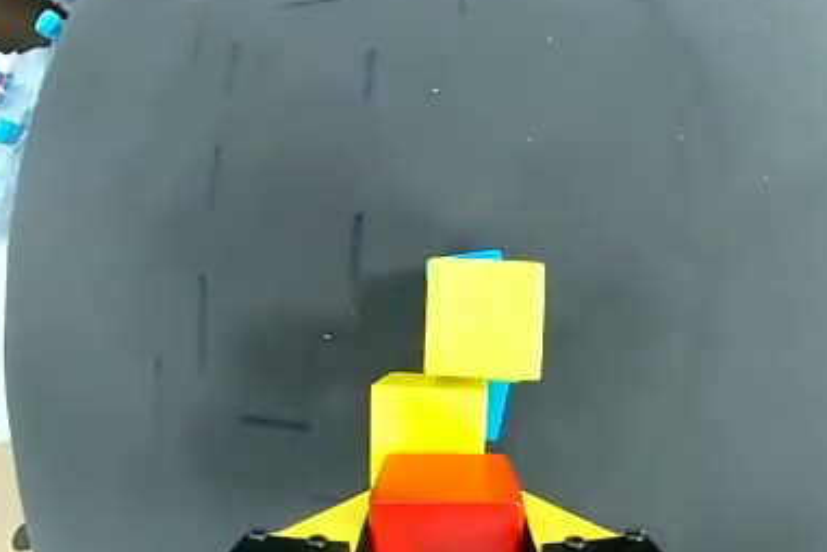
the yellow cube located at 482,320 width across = 3 cm
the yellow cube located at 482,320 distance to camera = 12 cm
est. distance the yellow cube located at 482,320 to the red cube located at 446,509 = 5 cm
